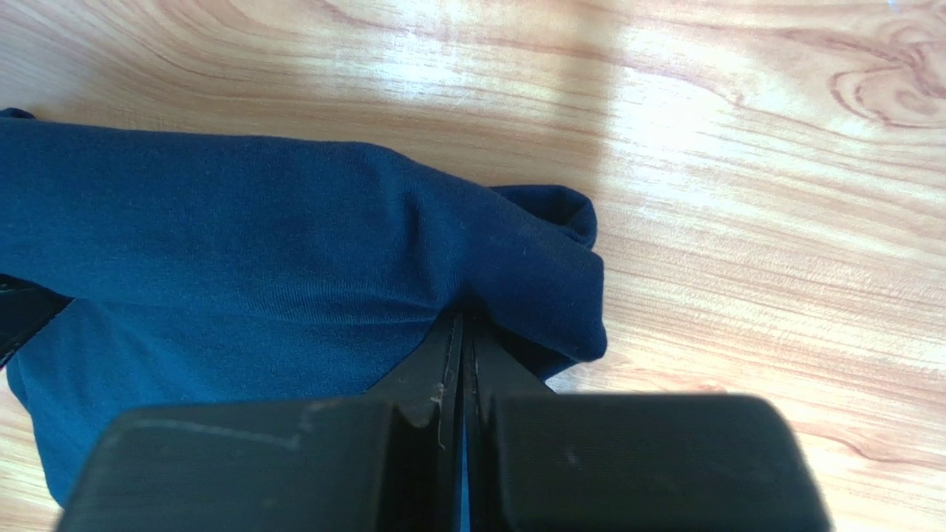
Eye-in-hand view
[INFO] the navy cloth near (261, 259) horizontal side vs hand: left
